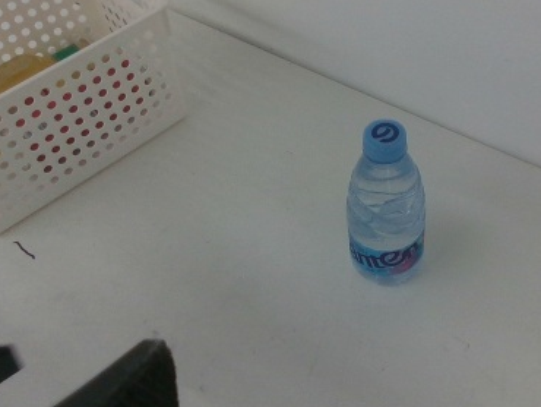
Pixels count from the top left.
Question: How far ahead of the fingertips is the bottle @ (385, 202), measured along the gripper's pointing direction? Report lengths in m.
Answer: 0.372

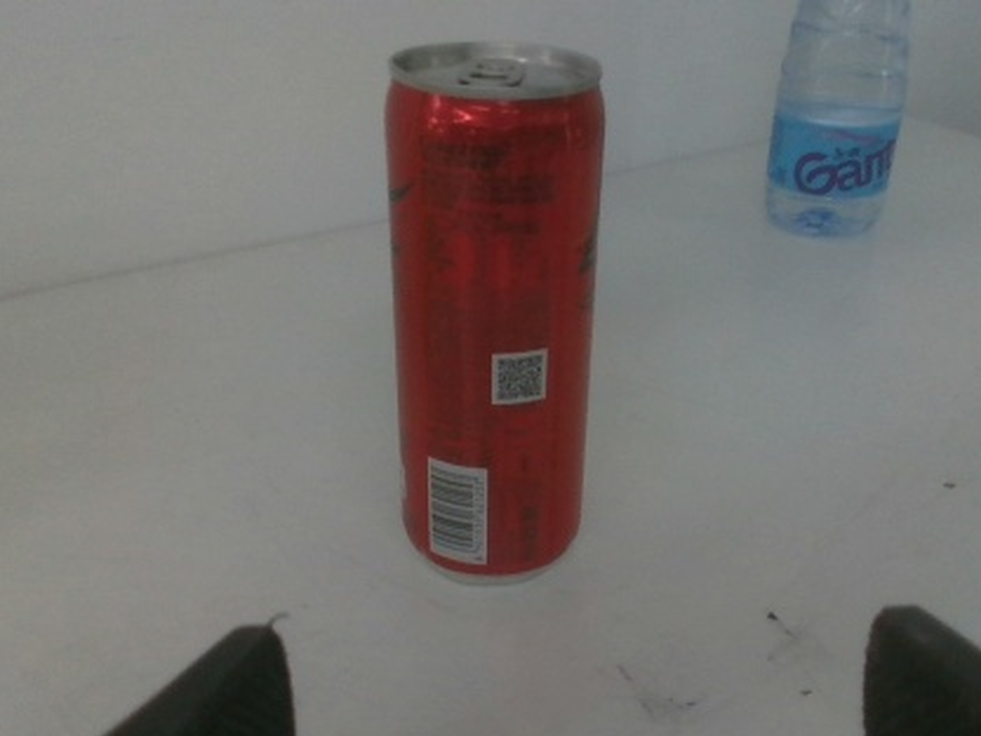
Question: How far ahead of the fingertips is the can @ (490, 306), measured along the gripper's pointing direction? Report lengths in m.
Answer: 0.170

